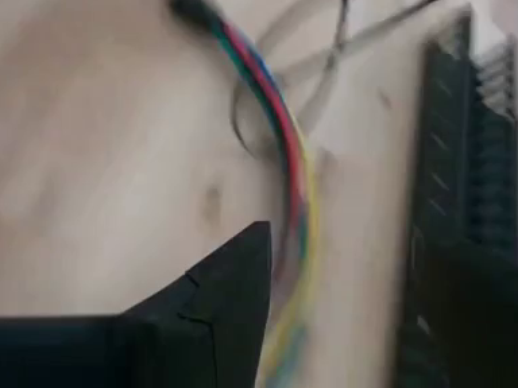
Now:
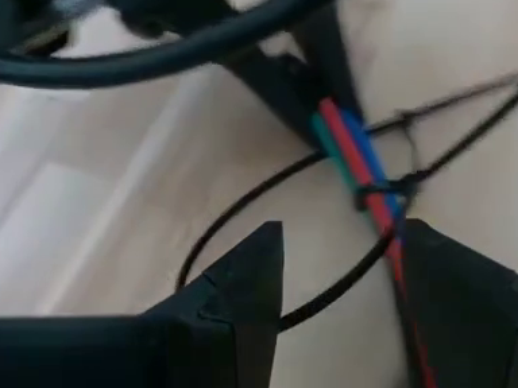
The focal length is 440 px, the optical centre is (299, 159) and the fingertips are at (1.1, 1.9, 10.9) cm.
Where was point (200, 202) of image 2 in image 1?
[67, 79]
